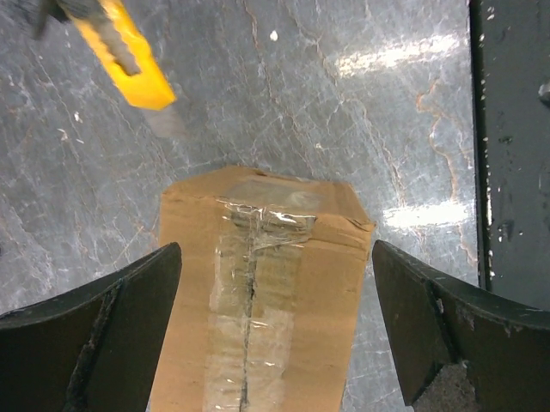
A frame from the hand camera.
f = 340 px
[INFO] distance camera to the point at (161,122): 31.0 cm
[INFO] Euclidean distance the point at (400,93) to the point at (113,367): 26.8 cm
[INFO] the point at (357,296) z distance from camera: 17.1 cm
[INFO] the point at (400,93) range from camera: 27.2 cm
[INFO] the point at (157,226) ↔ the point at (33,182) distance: 14.4 cm
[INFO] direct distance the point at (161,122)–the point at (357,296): 23.8 cm
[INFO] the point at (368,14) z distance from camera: 26.4 cm
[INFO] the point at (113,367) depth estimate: 8.9 cm
